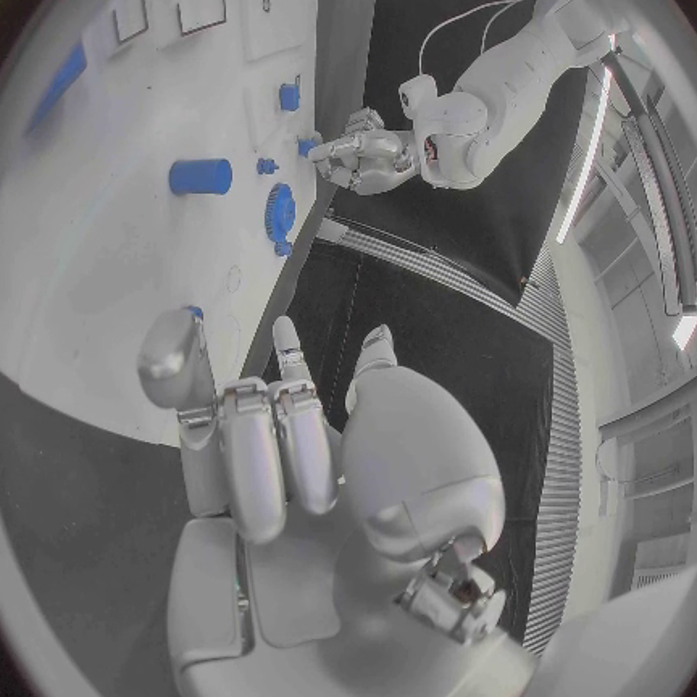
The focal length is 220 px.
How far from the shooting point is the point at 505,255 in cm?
96.0

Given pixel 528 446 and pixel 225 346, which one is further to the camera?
pixel 528 446

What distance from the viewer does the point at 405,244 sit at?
1.07m

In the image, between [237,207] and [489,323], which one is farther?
[489,323]

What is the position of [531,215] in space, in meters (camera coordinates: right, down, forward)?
(0.951, -0.567, 0.816)

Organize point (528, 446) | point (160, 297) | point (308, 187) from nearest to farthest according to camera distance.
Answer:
point (160, 297)
point (308, 187)
point (528, 446)

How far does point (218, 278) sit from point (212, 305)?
0.070ft

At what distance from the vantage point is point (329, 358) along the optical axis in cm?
84.9

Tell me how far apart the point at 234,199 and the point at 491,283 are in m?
1.27

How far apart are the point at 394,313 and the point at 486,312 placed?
0.52 meters

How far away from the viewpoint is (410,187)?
0.95 meters

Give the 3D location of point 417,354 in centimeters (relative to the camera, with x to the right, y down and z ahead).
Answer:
(28.4, 1.8, 87.8)

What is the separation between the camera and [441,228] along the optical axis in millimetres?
998

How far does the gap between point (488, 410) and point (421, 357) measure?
0.38 meters

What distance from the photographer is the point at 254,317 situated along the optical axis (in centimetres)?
28.3

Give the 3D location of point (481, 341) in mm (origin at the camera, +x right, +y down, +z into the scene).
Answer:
(653, -31, 953)

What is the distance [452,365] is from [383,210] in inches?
27.58

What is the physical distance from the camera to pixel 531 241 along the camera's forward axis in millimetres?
883

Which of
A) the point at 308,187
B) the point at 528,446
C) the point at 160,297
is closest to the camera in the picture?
the point at 160,297

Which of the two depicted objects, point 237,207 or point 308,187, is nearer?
point 237,207

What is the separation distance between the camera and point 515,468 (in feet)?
2.49

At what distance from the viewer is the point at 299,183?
0.986 ft

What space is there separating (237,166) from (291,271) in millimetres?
258
